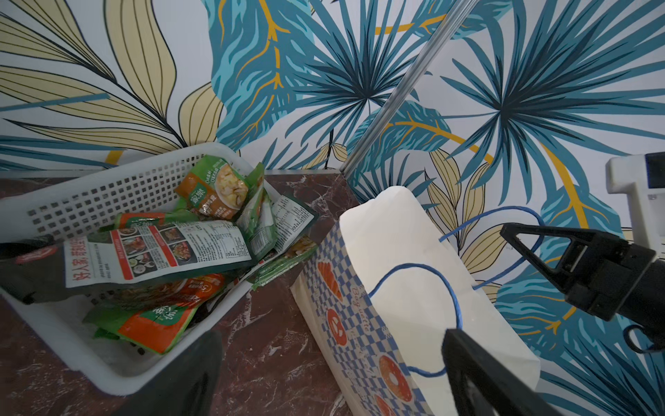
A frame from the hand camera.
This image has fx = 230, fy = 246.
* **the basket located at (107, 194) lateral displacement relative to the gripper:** 34 centimeters left
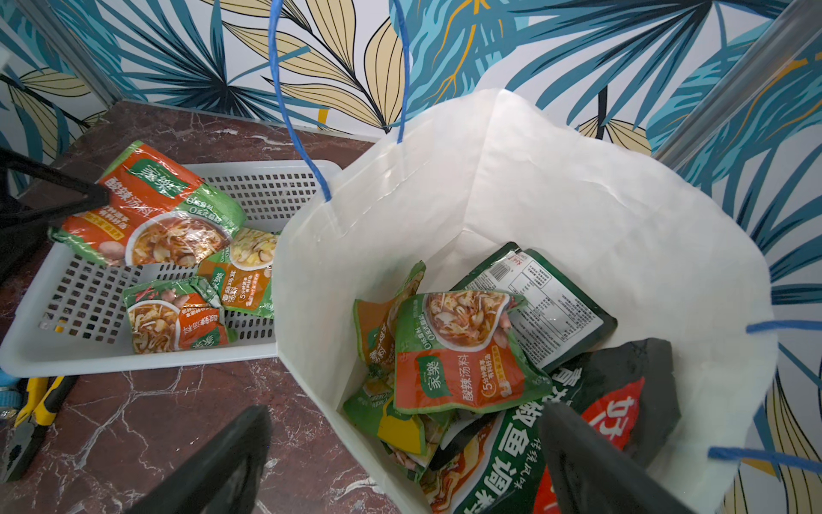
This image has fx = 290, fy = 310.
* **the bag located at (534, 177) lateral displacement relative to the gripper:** 13 centimeters right
